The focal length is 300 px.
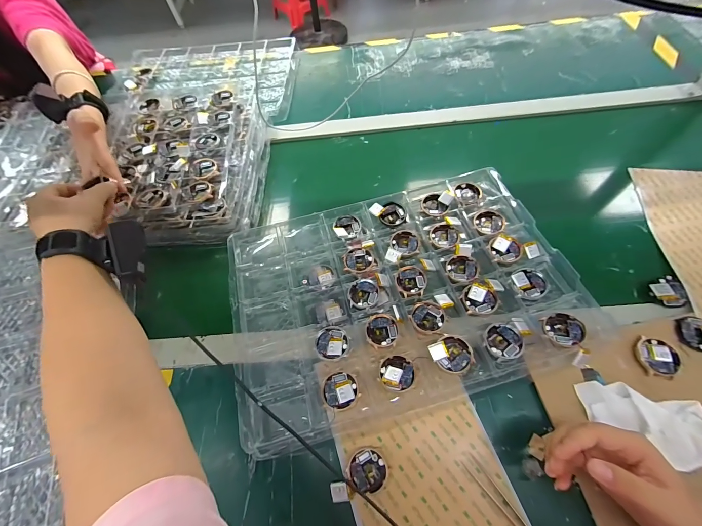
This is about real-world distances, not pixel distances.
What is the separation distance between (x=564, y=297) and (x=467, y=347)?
0.486ft

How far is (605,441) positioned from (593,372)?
4.62 inches

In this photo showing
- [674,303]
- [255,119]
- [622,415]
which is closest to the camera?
[622,415]

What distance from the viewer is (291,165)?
640mm

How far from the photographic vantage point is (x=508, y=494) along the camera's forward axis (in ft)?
1.039

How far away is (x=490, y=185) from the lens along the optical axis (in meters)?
0.484

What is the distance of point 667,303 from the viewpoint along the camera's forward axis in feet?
1.279

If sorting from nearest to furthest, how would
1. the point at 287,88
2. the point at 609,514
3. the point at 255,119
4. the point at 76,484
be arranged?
the point at 76,484 < the point at 609,514 < the point at 255,119 < the point at 287,88

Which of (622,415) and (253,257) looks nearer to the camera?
(622,415)

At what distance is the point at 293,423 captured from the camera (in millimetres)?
358

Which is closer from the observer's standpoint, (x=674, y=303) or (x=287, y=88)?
(x=674, y=303)

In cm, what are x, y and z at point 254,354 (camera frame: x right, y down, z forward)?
(-12.8, 12.1, 39.3)

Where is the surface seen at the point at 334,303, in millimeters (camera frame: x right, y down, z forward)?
(-24, 58, 430)

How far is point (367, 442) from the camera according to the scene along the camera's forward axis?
0.350 metres

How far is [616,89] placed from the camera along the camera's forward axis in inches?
23.77

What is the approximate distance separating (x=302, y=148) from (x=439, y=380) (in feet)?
1.685

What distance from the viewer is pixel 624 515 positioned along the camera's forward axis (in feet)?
0.937

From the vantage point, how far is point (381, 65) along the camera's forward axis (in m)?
0.713

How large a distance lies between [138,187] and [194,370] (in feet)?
1.017

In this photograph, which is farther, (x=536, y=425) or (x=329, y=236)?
(x=329, y=236)

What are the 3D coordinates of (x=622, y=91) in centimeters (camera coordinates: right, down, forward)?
(54.9, -34.6, 60.2)

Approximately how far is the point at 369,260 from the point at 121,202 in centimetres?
39.1

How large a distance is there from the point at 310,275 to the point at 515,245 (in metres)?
0.303
